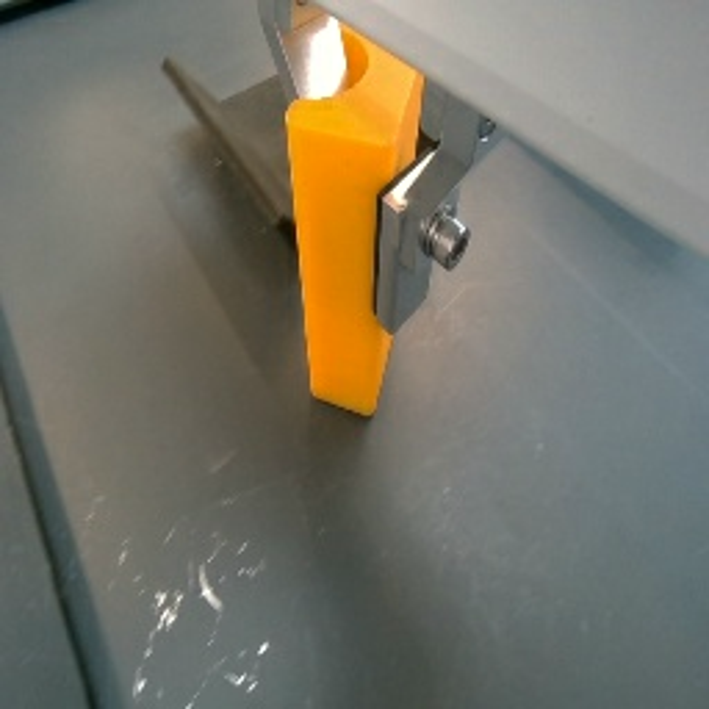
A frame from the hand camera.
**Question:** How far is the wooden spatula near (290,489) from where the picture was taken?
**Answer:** wooden spatula not visible

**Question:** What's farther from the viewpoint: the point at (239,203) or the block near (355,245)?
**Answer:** the point at (239,203)

